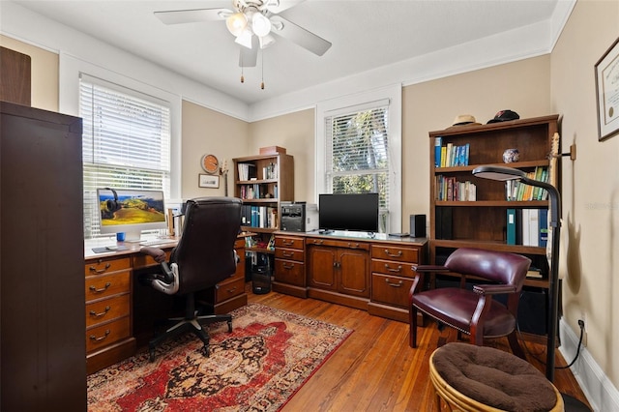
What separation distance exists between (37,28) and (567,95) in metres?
4.37

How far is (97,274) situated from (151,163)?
1730mm

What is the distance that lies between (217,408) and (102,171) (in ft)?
8.38

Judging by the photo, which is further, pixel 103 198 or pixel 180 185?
pixel 180 185

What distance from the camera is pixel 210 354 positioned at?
6.82 feet

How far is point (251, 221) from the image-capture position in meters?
4.08

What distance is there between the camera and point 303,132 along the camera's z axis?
401 centimetres

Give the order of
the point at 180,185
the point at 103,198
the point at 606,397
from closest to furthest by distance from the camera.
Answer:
1. the point at 606,397
2. the point at 103,198
3. the point at 180,185

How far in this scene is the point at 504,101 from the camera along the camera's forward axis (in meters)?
2.74

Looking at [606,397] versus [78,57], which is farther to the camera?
[78,57]

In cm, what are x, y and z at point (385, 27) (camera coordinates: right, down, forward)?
(71, -168, 257)

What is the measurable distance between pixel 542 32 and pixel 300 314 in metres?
3.52

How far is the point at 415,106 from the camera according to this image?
3.18m

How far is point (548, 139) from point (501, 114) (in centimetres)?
43

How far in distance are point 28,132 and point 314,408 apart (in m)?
1.78

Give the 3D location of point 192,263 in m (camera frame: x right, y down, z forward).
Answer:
(-0.89, 0.44, 2.08)

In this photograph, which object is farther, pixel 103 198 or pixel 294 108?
pixel 294 108

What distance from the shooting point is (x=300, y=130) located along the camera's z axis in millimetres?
4035

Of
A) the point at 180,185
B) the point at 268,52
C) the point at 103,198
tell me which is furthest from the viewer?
the point at 180,185

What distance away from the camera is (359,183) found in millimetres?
3586

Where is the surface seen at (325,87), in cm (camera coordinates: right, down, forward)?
(22, -163, 377)

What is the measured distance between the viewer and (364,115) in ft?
11.5

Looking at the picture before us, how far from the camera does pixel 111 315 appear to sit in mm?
1973
